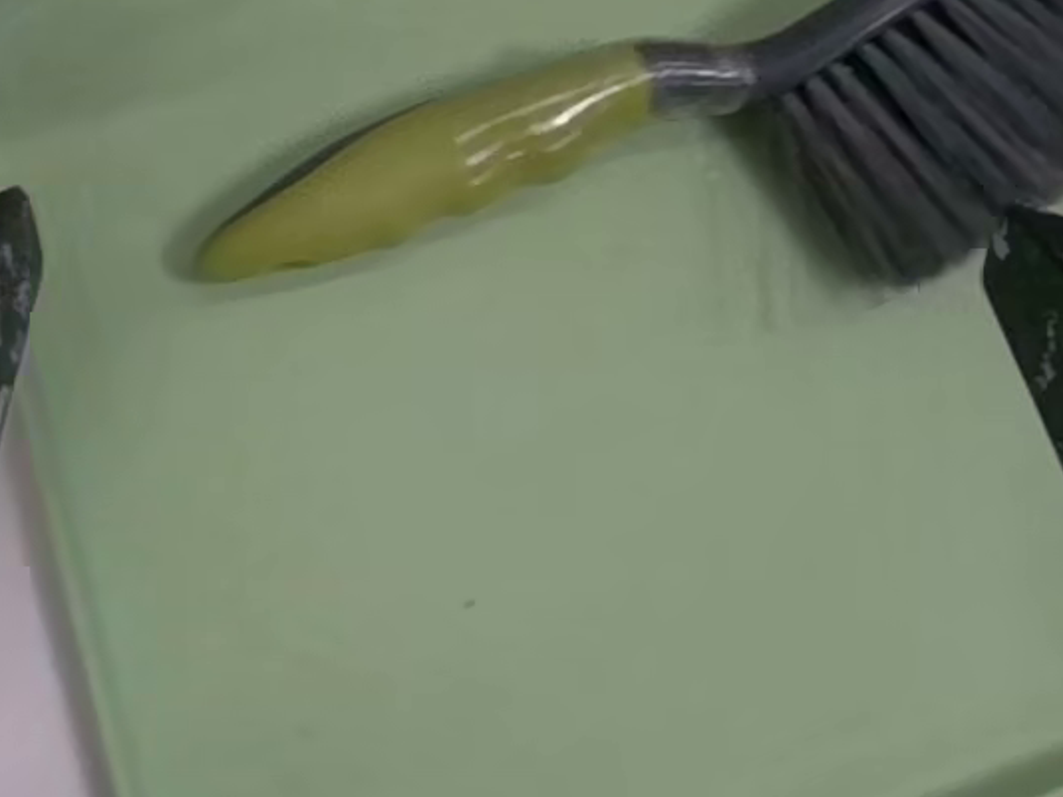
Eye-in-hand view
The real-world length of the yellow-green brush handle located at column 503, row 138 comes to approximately 116 millimetres.
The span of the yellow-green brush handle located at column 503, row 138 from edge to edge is 26 millimetres.
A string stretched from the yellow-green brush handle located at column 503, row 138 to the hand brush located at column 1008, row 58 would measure 128 millimetres.
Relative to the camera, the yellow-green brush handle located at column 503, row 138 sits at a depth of 305 millimetres.
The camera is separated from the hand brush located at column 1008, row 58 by 315 millimetres.
